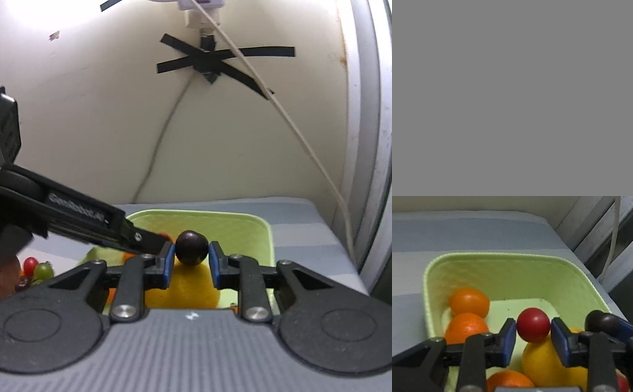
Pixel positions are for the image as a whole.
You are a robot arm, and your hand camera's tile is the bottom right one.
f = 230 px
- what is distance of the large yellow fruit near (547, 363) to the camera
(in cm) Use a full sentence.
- The large yellow fruit near (547, 363) sits 16.0 cm from the camera.
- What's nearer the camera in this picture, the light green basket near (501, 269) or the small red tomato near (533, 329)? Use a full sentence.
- Measured from the camera, the closer of the light green basket near (501, 269) and the small red tomato near (533, 329) is the small red tomato.
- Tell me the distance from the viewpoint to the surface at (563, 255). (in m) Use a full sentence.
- From where the picture was taken, the surface at (563, 255) is about 0.366 m away.
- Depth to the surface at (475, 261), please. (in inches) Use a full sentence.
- The surface at (475, 261) has a depth from the camera of 7.5 in.
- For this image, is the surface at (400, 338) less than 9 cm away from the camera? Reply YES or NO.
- NO
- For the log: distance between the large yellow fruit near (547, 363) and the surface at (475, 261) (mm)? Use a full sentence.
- A straight line from the large yellow fruit near (547, 363) to the surface at (475, 261) would be 101 mm long.
